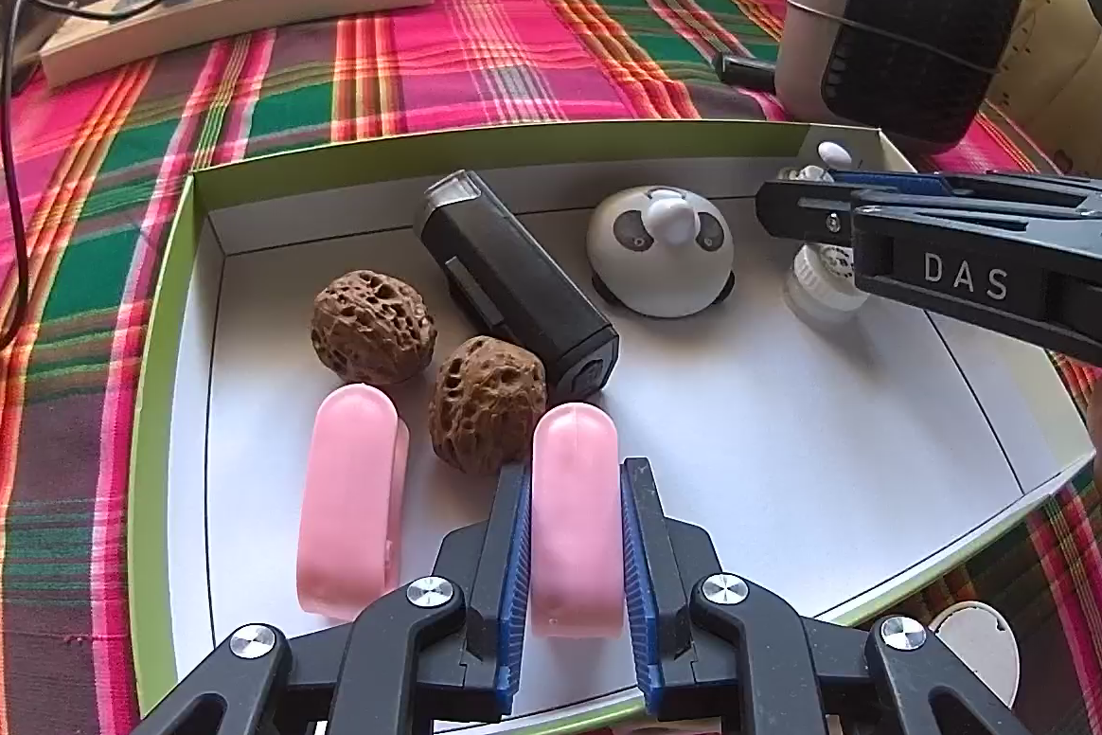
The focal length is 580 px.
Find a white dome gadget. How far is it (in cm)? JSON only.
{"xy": [658, 243], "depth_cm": 15.9}
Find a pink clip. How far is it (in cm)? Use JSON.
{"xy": [359, 448], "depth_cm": 10.7}
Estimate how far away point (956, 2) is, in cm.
18.6
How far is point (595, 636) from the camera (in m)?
0.098
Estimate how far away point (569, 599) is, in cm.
9.6
